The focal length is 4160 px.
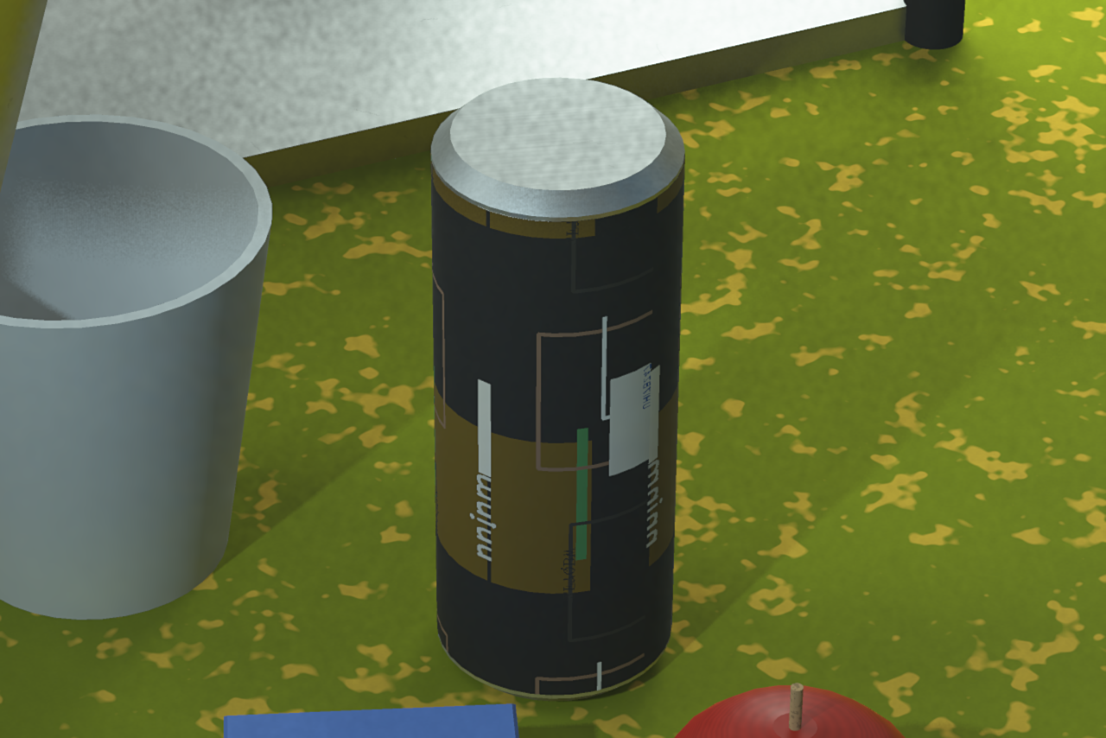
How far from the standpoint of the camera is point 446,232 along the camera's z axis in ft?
2.840

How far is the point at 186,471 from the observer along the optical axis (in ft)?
3.049

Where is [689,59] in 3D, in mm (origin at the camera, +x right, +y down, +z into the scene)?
(37, -85, 1137)

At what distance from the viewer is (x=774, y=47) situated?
1147 millimetres

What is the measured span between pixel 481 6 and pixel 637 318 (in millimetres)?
305

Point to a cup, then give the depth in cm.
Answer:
(130, 385), 90.2 cm

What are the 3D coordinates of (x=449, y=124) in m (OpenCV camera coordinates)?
(-0.022, -0.051, 0.870)

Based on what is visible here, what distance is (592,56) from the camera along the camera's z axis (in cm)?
113.5

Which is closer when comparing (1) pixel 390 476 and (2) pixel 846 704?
(2) pixel 846 704

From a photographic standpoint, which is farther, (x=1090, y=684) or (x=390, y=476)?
(x=390, y=476)

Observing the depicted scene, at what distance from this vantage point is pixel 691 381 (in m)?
1.028

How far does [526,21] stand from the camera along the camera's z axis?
3.776 ft

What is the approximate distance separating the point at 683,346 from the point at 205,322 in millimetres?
175

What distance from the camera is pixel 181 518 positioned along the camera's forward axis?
0.938m

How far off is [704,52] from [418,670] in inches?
10.45

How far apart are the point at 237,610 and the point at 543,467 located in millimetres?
103

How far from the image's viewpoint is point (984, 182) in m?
1.104

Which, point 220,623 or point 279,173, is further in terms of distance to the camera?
point 279,173
